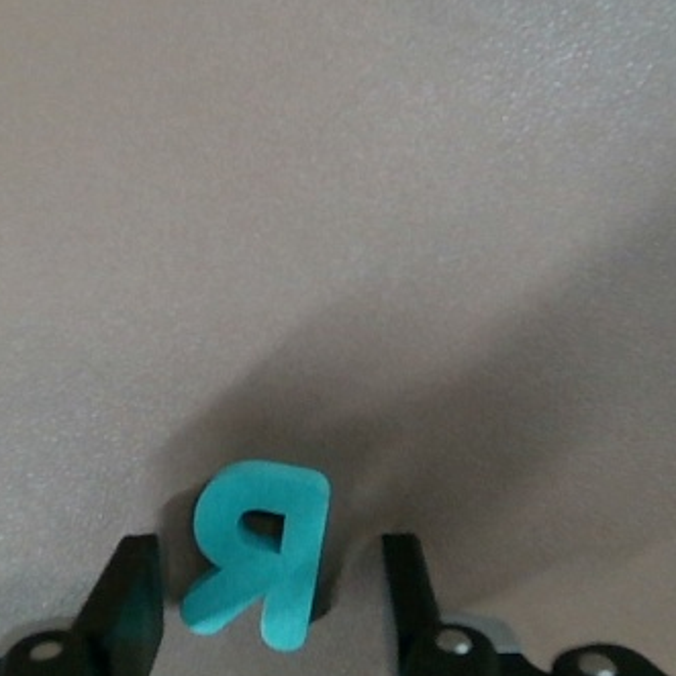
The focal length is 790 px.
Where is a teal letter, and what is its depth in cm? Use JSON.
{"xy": [264, 568], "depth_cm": 15.2}
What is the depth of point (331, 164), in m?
0.155
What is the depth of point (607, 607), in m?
0.153
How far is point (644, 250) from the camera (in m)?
0.149
